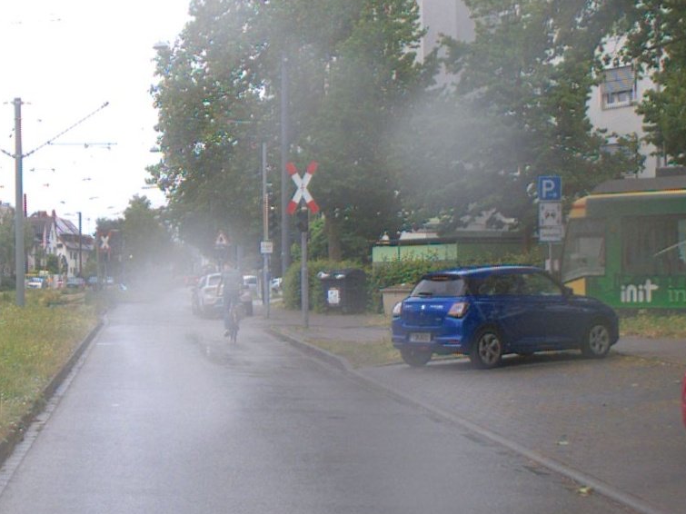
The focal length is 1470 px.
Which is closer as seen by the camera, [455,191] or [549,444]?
[549,444]

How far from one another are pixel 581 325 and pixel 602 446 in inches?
432

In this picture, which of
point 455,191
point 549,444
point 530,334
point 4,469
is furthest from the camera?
point 455,191

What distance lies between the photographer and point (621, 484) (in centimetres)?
1101

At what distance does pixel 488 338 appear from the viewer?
22.7 meters

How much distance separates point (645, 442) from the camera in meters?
13.3

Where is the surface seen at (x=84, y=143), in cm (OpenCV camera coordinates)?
(-875, -369, 4930)

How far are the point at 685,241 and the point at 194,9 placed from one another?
44725 mm

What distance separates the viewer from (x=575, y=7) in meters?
25.5

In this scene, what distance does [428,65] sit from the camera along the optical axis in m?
54.1

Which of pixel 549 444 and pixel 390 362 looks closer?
pixel 549 444

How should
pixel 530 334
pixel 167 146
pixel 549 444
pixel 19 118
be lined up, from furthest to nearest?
1. pixel 167 146
2. pixel 19 118
3. pixel 530 334
4. pixel 549 444

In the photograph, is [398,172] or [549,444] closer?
[549,444]

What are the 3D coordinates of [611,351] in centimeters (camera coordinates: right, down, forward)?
(436, 149, 2484)

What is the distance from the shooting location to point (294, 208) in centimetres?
3667

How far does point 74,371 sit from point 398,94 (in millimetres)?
30426

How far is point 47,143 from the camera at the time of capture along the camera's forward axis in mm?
48755

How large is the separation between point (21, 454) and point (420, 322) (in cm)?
1147

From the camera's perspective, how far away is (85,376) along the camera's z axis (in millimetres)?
22057

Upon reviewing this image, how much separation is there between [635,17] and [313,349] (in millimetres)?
8440

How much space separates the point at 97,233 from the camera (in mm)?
76175

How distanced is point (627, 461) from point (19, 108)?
39.0 metres

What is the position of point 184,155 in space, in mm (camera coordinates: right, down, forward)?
(-8165, -4984, 75541)
